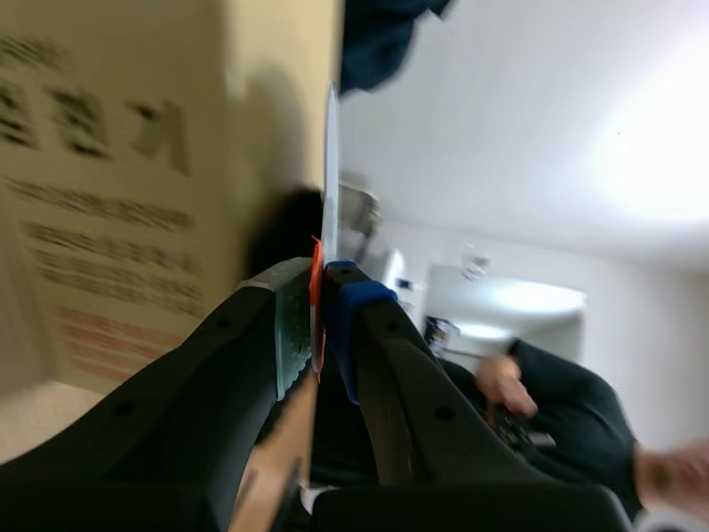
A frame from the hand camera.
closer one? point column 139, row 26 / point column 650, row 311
point column 139, row 26

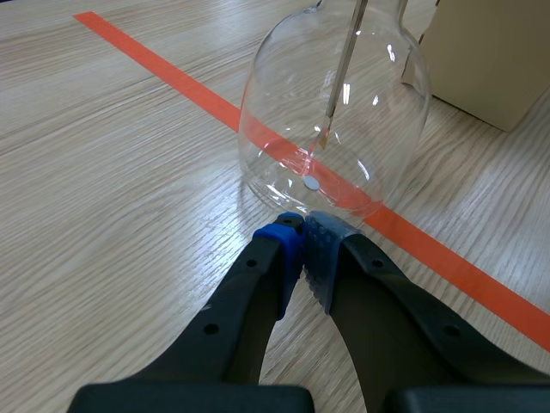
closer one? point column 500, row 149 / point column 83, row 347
point column 83, row 347

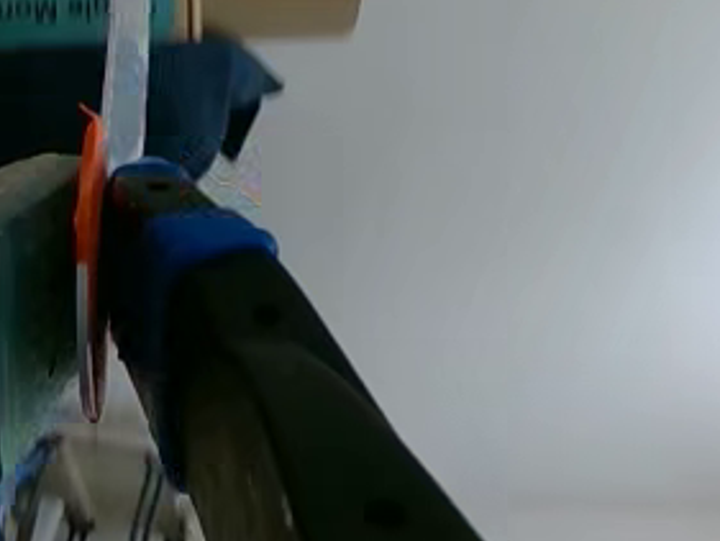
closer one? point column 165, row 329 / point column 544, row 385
point column 165, row 329

